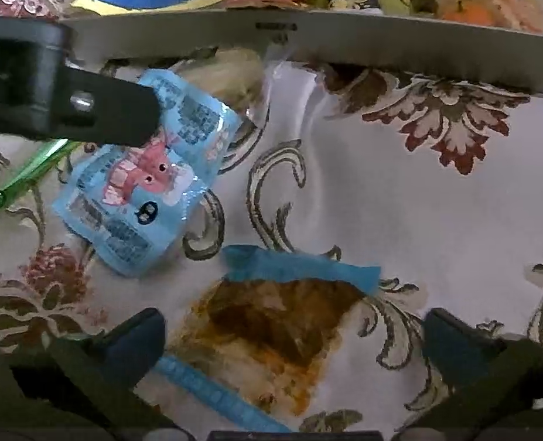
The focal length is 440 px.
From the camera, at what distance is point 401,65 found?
0.216 m

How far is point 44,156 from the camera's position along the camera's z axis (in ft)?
0.714

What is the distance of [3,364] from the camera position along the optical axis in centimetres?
7.2

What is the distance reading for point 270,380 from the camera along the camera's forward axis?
0.490 feet

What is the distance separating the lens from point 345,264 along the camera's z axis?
0.623 ft

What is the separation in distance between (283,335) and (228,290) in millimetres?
30

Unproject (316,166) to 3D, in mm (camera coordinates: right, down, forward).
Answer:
(21, -26, 209)

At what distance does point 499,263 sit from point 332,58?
138 mm

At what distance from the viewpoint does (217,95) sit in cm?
20.1

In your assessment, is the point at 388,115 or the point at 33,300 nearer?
the point at 33,300

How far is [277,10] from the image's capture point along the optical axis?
0.213 metres

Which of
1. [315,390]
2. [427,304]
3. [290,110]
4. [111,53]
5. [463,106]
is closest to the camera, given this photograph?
[315,390]

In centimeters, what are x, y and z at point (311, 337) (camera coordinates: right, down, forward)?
(1.5, 4.4, 16.1)

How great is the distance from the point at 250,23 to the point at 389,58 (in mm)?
78

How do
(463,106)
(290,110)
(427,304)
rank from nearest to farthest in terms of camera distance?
(427,304)
(463,106)
(290,110)

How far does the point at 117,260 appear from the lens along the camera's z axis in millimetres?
188

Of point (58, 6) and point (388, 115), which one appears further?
point (58, 6)

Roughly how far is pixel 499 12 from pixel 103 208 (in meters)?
0.233

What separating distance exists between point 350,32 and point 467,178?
0.316ft

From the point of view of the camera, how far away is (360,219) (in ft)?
0.641

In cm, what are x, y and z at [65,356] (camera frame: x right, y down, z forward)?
(-4.3, 2.8, 8.1)

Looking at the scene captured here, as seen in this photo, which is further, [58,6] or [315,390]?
[58,6]

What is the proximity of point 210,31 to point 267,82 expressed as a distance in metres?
0.057
